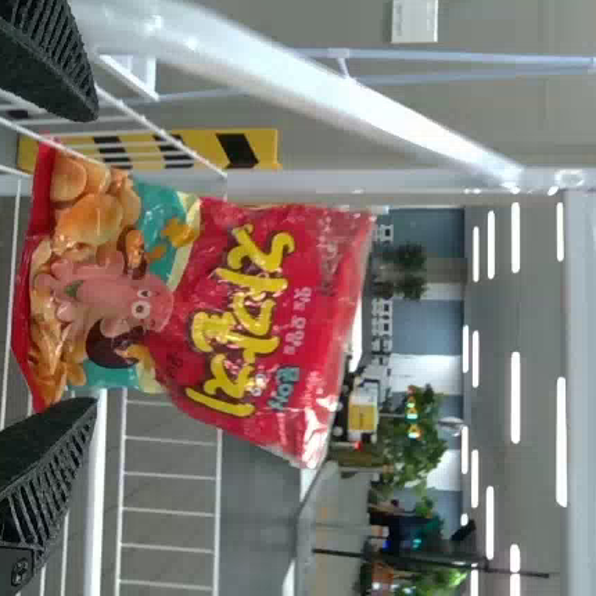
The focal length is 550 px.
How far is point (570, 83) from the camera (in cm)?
134.3
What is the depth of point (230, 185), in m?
0.412
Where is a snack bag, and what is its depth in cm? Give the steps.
Position in the image: (212, 304)
Edge pixels: (18, 273), (343, 341)
Apparent size = sqrt((343 - 18)^2 + (341 - 273)^2) = 332 px
Physical size ≈ 20.3 cm
Distance = focal length * physical size / apparent size = 550 * 20.3 / 332 = 33.6 cm
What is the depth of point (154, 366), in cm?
34.6
